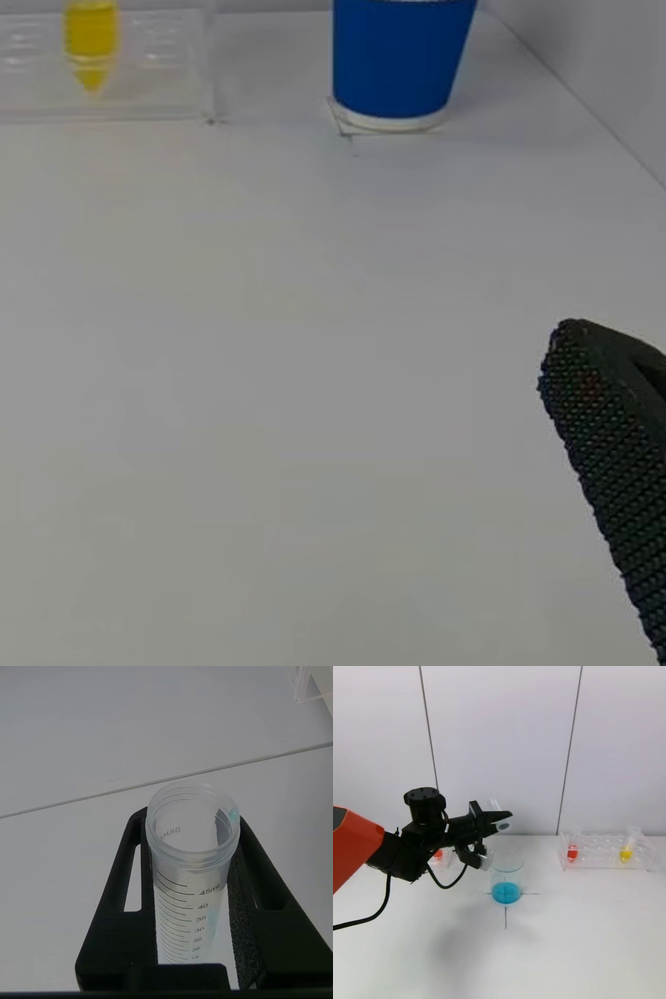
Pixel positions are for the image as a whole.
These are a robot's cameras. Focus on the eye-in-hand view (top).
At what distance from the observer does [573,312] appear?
0.41m

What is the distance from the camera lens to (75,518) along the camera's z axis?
0.29 meters

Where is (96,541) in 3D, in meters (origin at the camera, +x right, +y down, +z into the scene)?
(-0.068, 0.061, 0.281)

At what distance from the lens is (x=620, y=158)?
528 millimetres

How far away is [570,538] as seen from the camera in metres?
0.31

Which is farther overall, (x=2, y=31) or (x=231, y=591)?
(x=2, y=31)

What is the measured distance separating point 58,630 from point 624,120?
0.40 m

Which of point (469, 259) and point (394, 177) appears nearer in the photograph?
point (469, 259)

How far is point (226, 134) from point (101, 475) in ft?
0.86

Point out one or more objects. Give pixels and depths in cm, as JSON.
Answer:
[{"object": "bench", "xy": [84, 346], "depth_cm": 36.0}]

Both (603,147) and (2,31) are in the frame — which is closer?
(603,147)

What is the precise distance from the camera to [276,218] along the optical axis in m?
0.45

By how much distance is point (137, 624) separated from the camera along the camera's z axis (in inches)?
10.20

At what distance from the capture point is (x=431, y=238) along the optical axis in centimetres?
44.7

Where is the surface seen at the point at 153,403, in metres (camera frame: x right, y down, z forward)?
(-0.061, 0.024, 0.336)

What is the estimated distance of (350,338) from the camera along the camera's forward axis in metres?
0.38
